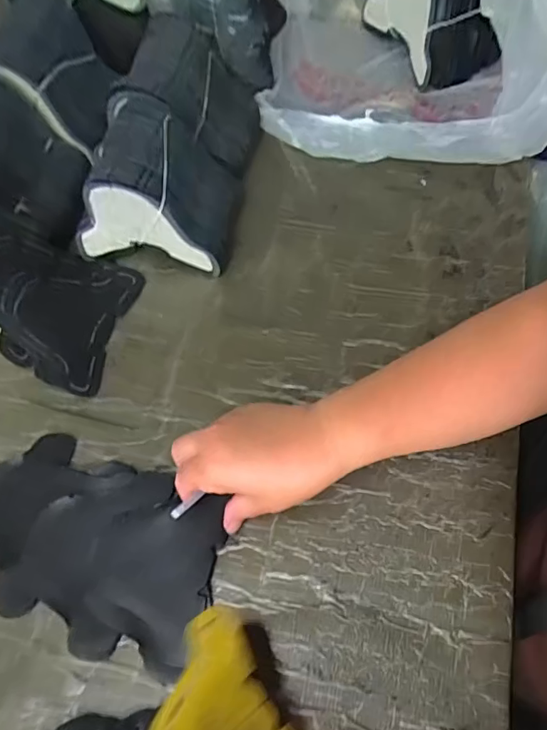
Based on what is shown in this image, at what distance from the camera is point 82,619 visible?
0.348 meters

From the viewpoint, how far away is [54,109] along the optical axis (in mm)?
568

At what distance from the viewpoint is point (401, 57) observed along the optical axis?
617 mm

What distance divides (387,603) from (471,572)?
0.068 metres

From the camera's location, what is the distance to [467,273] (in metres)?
0.475

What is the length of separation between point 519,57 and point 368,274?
223 millimetres

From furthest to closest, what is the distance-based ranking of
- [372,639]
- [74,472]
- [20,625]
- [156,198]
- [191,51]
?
[191,51] → [156,198] → [74,472] → [20,625] → [372,639]

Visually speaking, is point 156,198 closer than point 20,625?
No

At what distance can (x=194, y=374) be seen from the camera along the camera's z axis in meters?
0.458

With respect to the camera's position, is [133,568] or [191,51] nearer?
[133,568]

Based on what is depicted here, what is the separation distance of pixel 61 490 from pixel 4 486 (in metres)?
0.045

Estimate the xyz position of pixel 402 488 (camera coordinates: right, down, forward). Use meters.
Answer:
(0.106, 0.104, 0.370)

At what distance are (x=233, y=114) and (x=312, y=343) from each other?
261 millimetres

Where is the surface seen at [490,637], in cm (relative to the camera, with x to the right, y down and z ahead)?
(15.5, 19.7, 29.5)

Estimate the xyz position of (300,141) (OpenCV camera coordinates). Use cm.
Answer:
(3.9, -21.6, 58.2)

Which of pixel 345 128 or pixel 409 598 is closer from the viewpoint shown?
pixel 409 598

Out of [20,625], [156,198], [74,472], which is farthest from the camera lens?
[156,198]

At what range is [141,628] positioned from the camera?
340mm

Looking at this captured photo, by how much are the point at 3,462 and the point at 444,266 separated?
42.5 centimetres

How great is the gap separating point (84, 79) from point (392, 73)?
0.316 meters

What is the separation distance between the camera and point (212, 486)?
1.075 feet

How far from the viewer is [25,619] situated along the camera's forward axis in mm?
361

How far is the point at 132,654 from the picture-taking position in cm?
33.5
